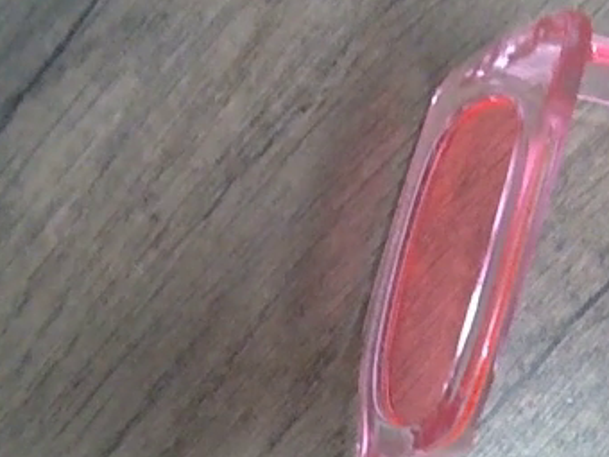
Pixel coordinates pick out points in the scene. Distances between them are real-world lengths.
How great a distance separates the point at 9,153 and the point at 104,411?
0.050 metres

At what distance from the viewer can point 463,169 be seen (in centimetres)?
13.0

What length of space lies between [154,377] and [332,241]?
0.041m

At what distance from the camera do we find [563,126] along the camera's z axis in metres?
0.129

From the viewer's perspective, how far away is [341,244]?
5.08 inches

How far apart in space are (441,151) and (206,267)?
4.8 cm

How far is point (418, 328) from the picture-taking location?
128mm

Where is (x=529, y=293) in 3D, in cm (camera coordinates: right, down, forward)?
(4.1, 1.2, 12.9)

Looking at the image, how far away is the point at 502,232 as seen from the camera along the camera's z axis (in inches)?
5.09

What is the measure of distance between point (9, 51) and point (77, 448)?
2.91 inches

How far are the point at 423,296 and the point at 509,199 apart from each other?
0.077 feet

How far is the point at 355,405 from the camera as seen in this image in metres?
0.128

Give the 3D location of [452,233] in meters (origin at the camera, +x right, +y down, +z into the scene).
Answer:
(0.027, 0.001, 0.129)

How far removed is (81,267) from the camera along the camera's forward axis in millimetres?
129

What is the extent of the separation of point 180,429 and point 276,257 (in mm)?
37

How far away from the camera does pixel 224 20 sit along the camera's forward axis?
0.131 metres

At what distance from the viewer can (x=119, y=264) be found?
12.9cm

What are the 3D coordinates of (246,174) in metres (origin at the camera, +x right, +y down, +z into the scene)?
(-0.011, -0.010, 0.130)
